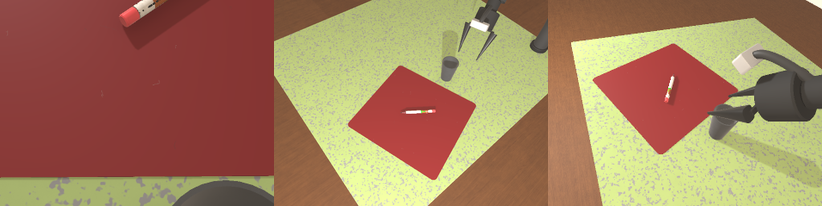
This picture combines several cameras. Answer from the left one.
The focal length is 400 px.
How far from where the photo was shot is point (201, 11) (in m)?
0.373

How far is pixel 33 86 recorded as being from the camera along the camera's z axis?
13.24 inches

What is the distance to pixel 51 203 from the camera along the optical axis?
303 mm

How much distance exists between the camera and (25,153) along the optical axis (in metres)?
0.315

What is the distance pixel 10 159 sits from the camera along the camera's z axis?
312mm

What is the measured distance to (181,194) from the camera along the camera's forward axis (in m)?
0.312

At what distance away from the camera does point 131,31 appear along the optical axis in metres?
0.361

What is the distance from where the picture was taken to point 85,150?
0.319 m
